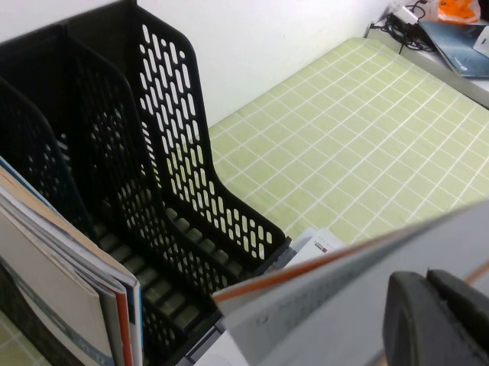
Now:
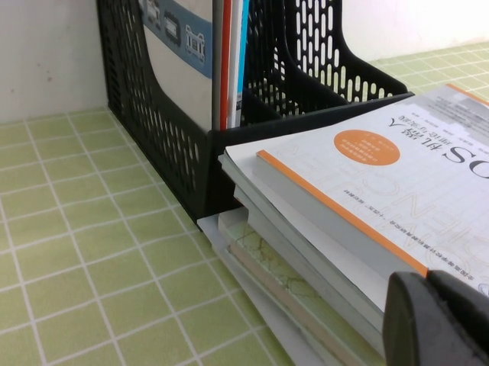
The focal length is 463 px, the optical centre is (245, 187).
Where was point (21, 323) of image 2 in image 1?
out of view
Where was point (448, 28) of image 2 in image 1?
[299, 62]
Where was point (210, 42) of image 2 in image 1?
[111, 365]
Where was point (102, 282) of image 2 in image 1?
out of view
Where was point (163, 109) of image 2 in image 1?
[56, 343]
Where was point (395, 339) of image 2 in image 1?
on the gripper
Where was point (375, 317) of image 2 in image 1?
out of view
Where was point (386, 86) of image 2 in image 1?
[263, 224]
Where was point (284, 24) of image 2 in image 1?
[152, 155]
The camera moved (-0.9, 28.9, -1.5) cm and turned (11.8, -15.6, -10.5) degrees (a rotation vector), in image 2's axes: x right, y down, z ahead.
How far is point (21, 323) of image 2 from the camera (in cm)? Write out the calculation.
In image 1: out of view, so can't triangulate
Depth ~ 35.3 cm
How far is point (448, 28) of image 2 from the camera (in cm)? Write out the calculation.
In image 1: (299, 62)
Lens distortion: small
Corrected for the turn = (299, 62) rotated by (-11.8, 15.6, 10.5) degrees = (445, 179)
Shift in y = 179 - 28 = 151 px
Pixels from centre = 179 - 187 = -8 px
Depth = (focal length * move down - pixels from centre * move ahead) / shift = (463 * 28.9 - (-8) * (-1.5)) / 151 = (13380.7 - 12) / 151 = 13368.7 / 151 = 88.5 cm
